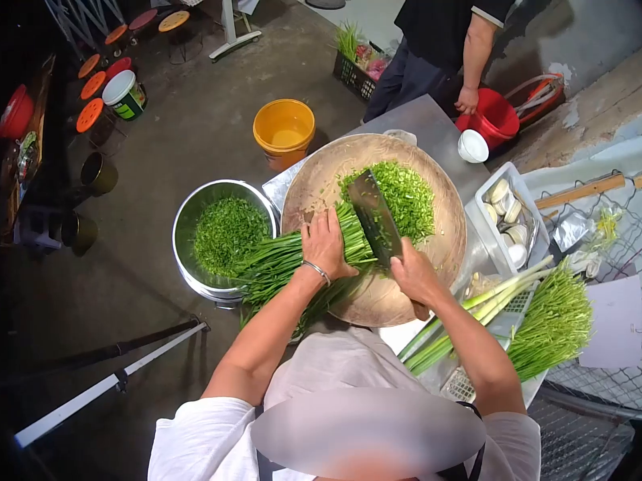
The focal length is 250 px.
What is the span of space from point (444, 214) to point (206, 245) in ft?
2.631

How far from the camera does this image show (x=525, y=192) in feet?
2.078

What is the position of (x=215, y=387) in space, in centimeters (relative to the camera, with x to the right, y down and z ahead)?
(-14.0, 19.0, 26.0)

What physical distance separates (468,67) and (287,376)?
103.0cm

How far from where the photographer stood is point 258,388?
0.921 ft

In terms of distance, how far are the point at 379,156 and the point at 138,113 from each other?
68.41 inches

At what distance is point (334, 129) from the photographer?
59.42 inches

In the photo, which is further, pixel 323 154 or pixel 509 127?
pixel 509 127

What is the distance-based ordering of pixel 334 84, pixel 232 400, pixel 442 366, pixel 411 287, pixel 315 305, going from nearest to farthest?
pixel 232 400 < pixel 411 287 < pixel 315 305 < pixel 442 366 < pixel 334 84

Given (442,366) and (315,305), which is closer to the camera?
(315,305)

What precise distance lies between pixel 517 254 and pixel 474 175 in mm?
320

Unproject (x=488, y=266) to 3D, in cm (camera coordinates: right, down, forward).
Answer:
(55.6, 9.2, 68.7)

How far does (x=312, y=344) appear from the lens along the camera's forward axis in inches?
14.79

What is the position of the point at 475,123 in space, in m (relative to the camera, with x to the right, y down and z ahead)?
(0.726, -0.554, 0.912)

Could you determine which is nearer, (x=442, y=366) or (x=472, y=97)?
(x=442, y=366)

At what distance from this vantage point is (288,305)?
0.380 metres

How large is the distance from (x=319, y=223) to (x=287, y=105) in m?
0.867

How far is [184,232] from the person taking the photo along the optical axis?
0.866 m

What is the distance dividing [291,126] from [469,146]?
0.892 m

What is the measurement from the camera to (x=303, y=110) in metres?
1.101

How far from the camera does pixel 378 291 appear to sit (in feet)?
1.810

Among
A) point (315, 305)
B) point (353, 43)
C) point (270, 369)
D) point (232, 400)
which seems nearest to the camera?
point (232, 400)

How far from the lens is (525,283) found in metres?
0.567
